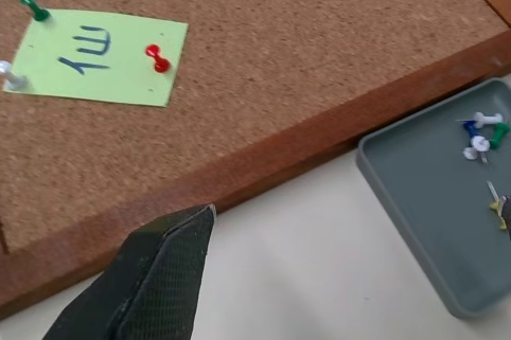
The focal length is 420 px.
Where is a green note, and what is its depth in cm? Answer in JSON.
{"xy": [75, 54], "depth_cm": 19.7}
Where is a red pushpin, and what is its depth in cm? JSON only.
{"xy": [162, 65], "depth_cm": 19.5}
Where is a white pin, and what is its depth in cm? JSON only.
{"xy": [17, 83], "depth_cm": 18.7}
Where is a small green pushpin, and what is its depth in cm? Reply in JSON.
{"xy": [40, 14], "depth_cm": 20.2}
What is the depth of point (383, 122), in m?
0.194
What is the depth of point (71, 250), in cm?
16.0
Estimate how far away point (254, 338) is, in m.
0.167
